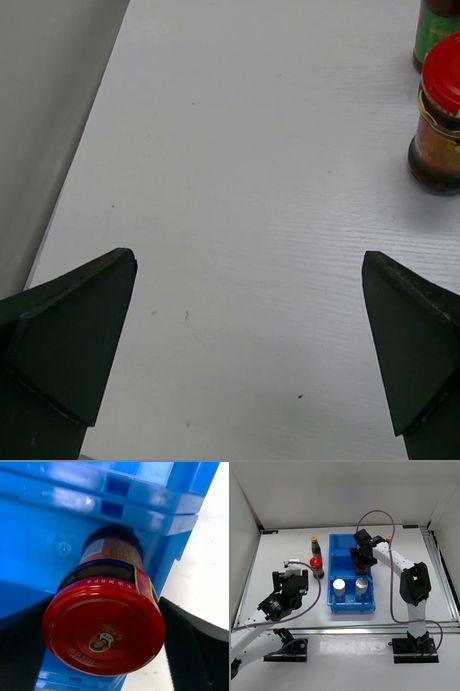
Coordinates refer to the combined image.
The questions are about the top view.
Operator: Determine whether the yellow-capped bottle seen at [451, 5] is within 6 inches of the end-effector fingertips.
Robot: No.
